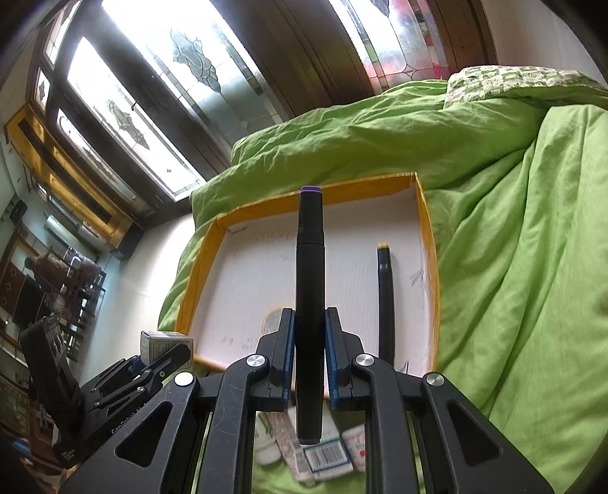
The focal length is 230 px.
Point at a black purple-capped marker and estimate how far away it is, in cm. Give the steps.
Position in the image: (310, 266)
Edges: (295, 315), (324, 315)
Size in the image = 324 - 295 = 29 px
True size ≈ 1.4 cm
Depth = focal length * true size / size in the image = 230 * 1.4 / 29 = 11.1 cm
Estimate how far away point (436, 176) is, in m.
0.246
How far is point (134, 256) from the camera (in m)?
2.048
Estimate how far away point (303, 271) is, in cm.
11.4
